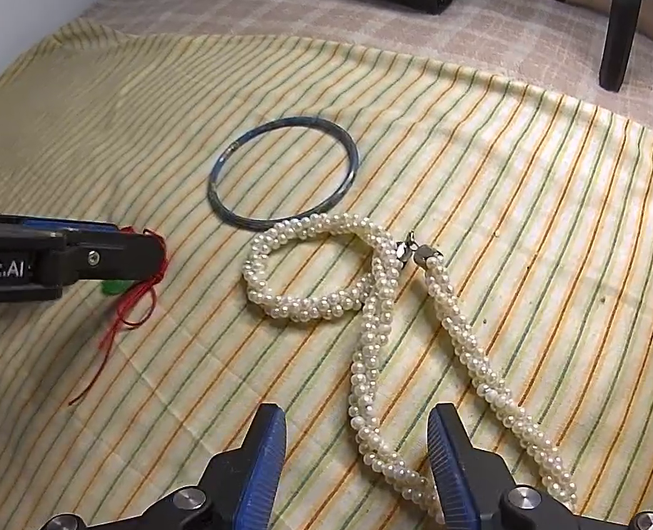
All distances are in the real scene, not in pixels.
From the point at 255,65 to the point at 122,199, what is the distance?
11.6cm

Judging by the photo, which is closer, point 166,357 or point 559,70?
point 166,357

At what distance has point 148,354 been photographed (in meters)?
0.159

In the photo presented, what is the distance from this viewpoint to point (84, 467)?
0.139 meters

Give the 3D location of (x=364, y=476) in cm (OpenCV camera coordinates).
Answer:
(1.1, 6.4, 12.3)

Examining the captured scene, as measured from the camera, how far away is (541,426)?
12.0 cm

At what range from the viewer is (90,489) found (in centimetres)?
13.4

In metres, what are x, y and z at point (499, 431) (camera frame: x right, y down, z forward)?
(0.054, 0.051, 0.123)

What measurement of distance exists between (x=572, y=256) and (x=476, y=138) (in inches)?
2.79

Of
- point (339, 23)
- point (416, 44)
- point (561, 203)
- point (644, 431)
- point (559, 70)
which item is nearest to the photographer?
point (644, 431)

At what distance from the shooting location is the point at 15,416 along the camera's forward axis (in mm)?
155

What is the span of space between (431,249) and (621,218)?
0.088 m

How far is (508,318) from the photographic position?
5.60 inches

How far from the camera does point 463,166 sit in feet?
0.596

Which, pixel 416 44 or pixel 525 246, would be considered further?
pixel 416 44

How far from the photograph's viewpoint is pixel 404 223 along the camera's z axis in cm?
17.1

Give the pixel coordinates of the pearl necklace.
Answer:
(366, 319)

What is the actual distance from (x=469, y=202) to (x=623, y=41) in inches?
6.69
